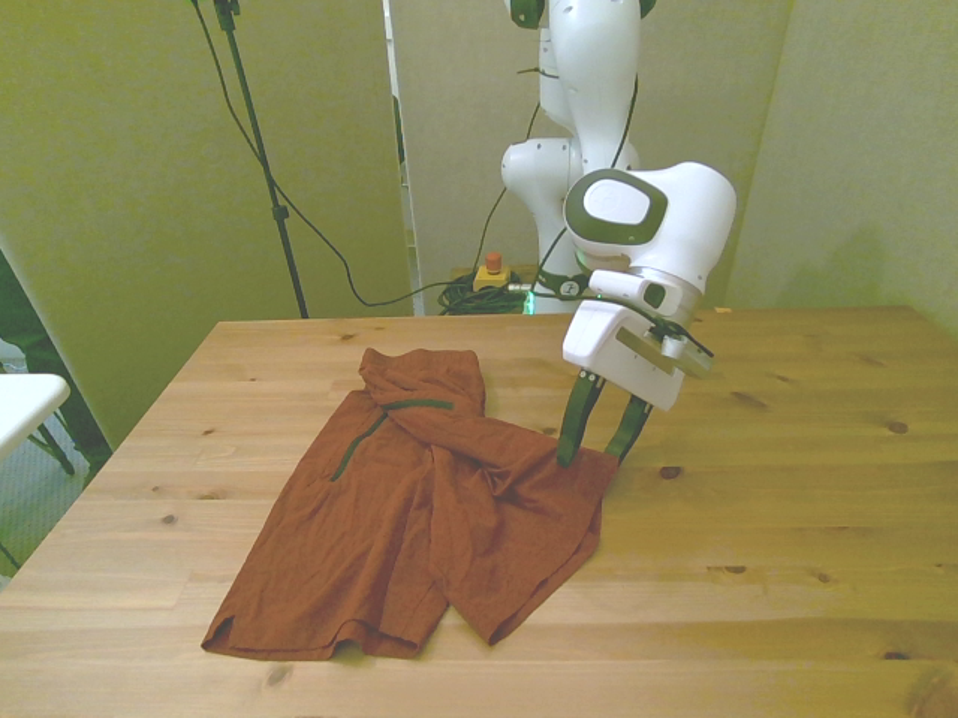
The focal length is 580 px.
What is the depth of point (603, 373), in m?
0.586
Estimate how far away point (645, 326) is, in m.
0.596
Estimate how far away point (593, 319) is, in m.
0.571
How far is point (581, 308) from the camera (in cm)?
58.6
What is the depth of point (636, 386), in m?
0.629
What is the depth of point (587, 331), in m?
0.569
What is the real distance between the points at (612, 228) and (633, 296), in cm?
9.2
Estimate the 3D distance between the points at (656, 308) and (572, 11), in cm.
36.3
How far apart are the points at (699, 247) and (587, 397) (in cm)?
19.3
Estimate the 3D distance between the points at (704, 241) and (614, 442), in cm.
23.9
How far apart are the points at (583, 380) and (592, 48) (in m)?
0.383
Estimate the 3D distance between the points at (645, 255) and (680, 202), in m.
0.063
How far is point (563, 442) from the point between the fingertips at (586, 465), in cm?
5.2
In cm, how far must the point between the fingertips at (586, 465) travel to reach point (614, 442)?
5.4
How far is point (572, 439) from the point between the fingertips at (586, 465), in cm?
5.6
